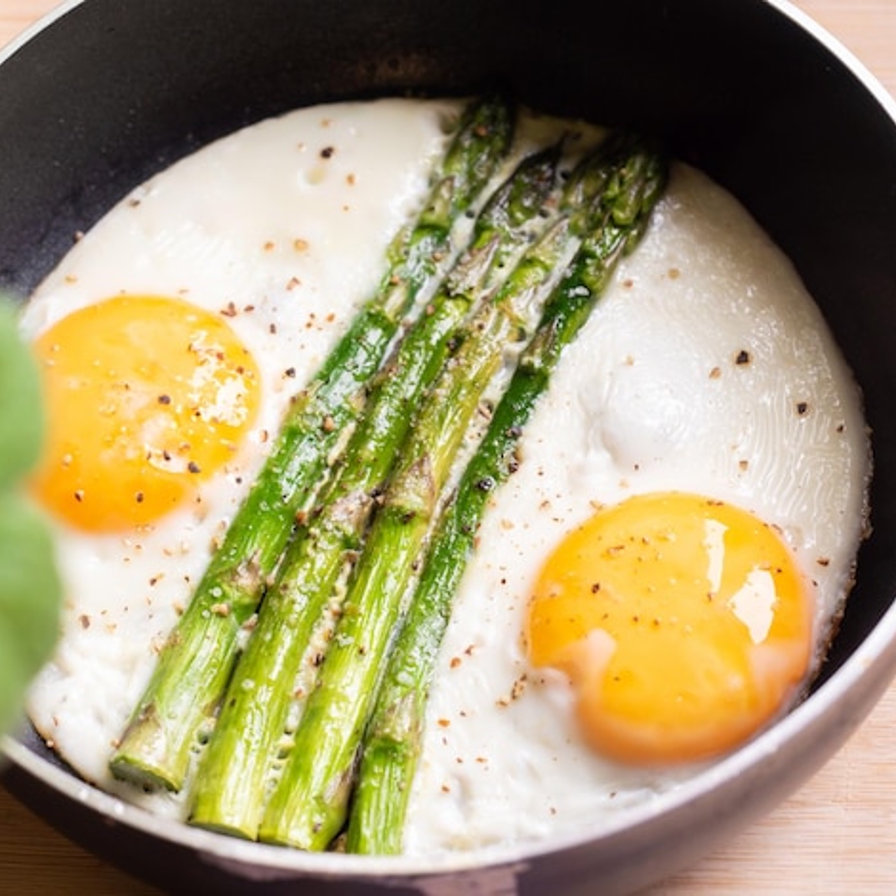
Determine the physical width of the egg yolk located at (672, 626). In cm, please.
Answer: 4.3 centimetres.
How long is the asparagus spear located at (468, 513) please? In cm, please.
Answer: 12.9 centimetres.
